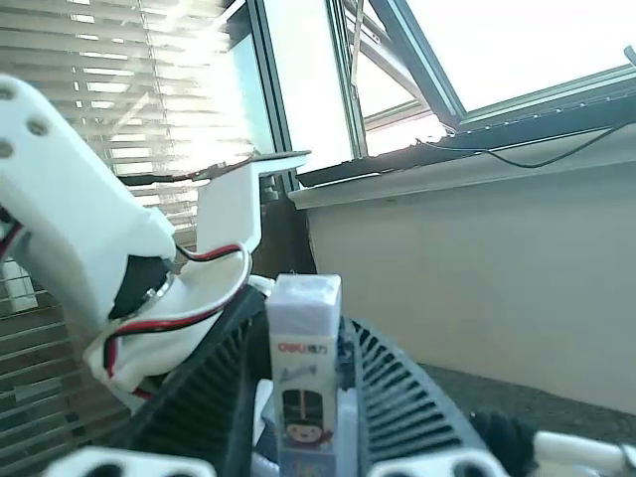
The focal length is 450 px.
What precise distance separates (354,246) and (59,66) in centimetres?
47.0

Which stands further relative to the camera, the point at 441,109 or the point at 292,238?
the point at 441,109

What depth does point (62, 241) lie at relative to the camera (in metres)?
0.12

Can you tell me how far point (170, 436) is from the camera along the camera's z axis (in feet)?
0.27

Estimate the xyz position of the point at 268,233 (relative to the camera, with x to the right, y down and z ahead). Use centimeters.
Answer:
(-10.1, -1.0, 74.3)

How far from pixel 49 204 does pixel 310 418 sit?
88 millimetres

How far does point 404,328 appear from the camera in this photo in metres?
0.64

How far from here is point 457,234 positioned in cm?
52.7

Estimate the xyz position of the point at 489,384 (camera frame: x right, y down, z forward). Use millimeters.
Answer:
(189, 171, 531)

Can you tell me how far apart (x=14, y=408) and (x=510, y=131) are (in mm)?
647

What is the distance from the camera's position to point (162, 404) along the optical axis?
87 mm

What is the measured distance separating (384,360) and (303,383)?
22mm

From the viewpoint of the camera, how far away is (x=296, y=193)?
2.396 ft

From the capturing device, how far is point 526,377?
19.89 inches

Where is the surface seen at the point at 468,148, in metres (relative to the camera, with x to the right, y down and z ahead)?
(0.141, -0.092, 0.457)

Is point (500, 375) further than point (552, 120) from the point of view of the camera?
Yes

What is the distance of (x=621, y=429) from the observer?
0.41m

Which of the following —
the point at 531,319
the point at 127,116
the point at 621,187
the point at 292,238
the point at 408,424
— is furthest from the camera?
the point at 292,238

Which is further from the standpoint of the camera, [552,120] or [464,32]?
[464,32]

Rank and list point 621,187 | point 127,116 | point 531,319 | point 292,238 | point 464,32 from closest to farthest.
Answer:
point 621,187, point 531,319, point 127,116, point 292,238, point 464,32

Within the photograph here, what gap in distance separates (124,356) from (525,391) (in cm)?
47.8

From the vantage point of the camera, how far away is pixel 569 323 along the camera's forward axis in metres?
0.45

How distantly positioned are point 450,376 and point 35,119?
54.9 cm
